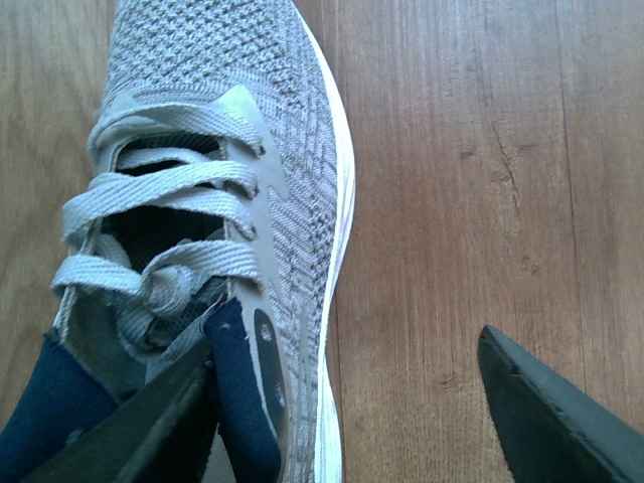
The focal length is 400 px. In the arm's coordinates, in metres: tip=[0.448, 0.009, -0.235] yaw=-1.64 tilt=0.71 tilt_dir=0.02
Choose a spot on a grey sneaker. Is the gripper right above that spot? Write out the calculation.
Grey sneaker: at (217, 200)
Spot straight below the gripper: (351, 329)
Error right in the picture: about -0.033 m
Error up in the picture: about 0.032 m
Picture right, in the arm's axes = (cos(yaw), sin(yaw)) = (cos(-1.64), sin(-1.64)) = (-0.069, -0.998)
Picture up, in the arm's axes = (-sin(yaw), cos(yaw)) = (0.998, -0.069)
Move = error right * picture right + error up * picture up = -0.033 * (-0.069, -0.998) + 0.032 * (0.998, -0.069) = (0.034, 0.031) m
Target = tip + move = (0.448, 0.009) + (0.034, 0.031) = (0.482, 0.040) m
Distance to move = sqrt(0.034^2 + 0.031^2) = 0.046 m
Lined up (within 0.02 m)? 0.046 >= 0.02, so no
